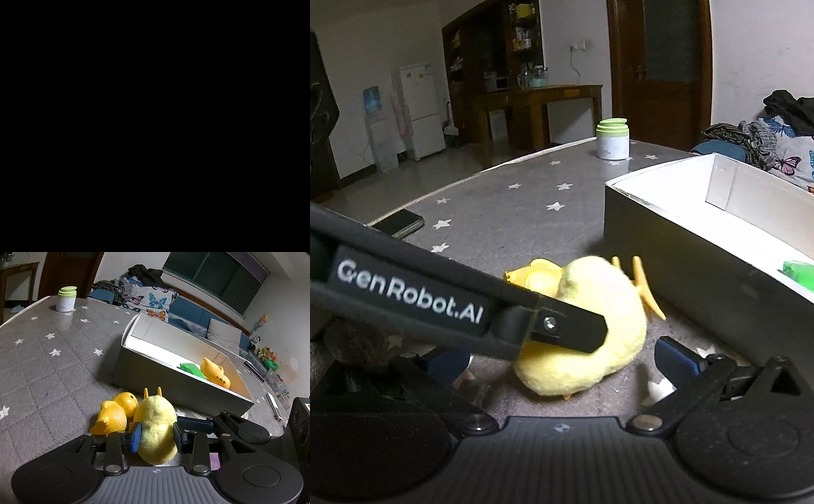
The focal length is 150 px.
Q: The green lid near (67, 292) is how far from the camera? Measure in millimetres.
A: 325 millimeters
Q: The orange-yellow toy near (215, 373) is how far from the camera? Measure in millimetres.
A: 332 millimeters
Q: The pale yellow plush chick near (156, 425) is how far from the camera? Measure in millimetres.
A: 131 millimeters
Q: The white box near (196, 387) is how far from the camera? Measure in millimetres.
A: 223 millimeters
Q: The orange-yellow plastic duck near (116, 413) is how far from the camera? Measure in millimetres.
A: 154 millimeters
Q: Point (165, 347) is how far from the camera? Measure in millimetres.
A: 385 millimeters
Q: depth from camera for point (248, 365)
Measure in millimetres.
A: 711 millimeters
